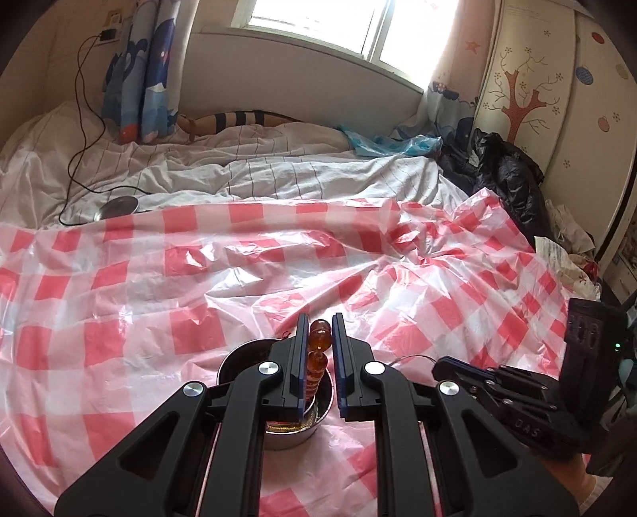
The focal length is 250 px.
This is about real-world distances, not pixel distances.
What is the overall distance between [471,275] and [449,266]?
52 mm

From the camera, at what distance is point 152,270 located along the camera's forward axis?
0.266m

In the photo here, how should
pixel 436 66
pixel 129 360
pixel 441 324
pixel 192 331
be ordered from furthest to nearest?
pixel 436 66
pixel 441 324
pixel 192 331
pixel 129 360

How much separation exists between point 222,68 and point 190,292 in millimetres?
818

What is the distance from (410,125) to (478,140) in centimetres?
40.6

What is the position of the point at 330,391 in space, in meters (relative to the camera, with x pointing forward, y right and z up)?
(0.185, 0.011, -0.111)

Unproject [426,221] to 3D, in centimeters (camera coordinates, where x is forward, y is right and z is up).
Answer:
(58.6, 28.5, 9.9)

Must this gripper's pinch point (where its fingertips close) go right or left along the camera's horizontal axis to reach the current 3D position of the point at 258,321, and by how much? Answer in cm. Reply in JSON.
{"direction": "left", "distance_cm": 6.6}

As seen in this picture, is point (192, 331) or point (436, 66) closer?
point (192, 331)

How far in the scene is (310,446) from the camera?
0.175 meters

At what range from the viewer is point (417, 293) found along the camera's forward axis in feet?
1.181

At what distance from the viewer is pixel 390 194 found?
660mm

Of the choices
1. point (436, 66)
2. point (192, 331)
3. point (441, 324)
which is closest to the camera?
point (192, 331)

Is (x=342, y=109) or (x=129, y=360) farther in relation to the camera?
(x=342, y=109)

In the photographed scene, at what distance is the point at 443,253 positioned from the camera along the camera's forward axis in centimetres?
50.4

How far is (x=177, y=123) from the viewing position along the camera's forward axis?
1.947ft

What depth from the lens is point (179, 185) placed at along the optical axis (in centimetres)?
47.5

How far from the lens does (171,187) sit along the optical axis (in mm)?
468

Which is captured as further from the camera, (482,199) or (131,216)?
(482,199)

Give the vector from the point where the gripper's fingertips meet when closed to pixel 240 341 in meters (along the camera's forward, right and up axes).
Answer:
(0.112, -0.081, -0.052)

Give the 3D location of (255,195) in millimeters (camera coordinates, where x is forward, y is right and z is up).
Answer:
(529, -138, 144)

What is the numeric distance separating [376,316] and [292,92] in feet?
2.950

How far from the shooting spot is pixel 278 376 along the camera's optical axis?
7.4 cm

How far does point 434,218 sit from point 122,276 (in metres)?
0.707

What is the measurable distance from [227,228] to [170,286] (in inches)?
5.89

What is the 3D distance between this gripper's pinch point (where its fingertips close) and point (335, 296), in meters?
0.211

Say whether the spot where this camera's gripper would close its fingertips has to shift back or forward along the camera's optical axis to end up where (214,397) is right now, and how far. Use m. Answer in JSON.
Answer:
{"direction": "back", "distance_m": 0.062}
